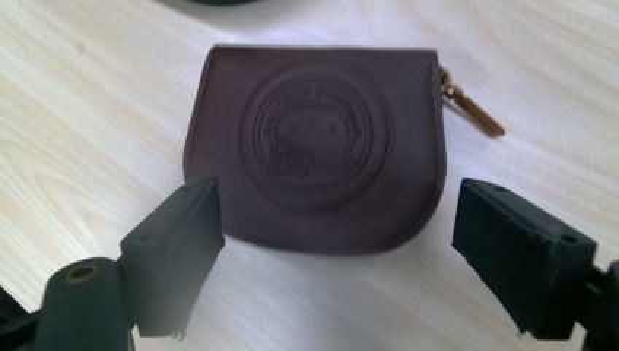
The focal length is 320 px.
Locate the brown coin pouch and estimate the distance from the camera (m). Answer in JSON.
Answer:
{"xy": [317, 142], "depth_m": 0.127}

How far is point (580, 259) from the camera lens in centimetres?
6.2

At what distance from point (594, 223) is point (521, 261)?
0.09 metres

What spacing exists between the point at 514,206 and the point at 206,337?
0.16 metres

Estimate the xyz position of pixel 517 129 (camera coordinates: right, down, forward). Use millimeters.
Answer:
(89, -20, 135)

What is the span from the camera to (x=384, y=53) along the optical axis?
4.90 inches

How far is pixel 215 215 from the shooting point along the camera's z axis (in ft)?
0.31

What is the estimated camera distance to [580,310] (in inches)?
2.54

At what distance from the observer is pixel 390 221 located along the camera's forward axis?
0.12 metres

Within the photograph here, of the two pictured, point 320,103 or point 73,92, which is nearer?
point 320,103

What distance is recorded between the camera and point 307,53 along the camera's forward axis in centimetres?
13.0

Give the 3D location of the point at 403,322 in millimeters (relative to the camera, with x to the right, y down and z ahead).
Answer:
(43, 67, 143)

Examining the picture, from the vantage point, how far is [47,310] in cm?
5.3

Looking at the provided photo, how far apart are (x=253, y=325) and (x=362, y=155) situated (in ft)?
0.34

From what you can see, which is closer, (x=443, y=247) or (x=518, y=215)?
(x=518, y=215)

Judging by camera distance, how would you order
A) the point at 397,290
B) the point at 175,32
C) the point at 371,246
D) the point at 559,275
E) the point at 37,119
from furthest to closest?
the point at 37,119, the point at 175,32, the point at 397,290, the point at 371,246, the point at 559,275

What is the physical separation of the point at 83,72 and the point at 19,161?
7.1cm

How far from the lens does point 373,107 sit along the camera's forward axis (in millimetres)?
123
